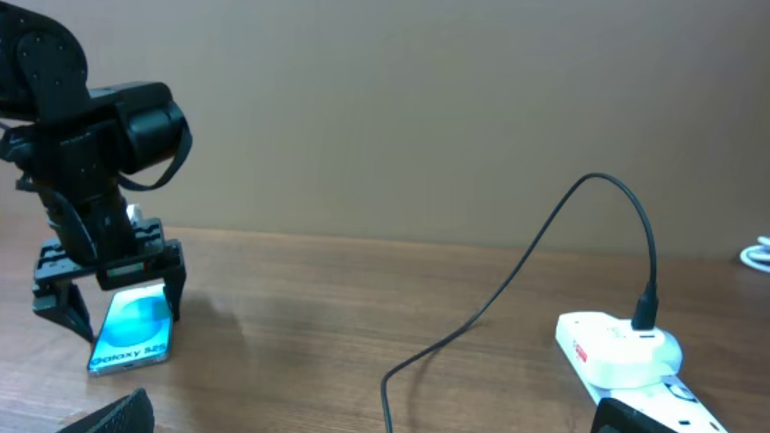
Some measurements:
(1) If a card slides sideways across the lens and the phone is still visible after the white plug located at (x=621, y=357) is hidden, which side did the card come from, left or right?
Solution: right
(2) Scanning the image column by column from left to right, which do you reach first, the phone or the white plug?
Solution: the phone
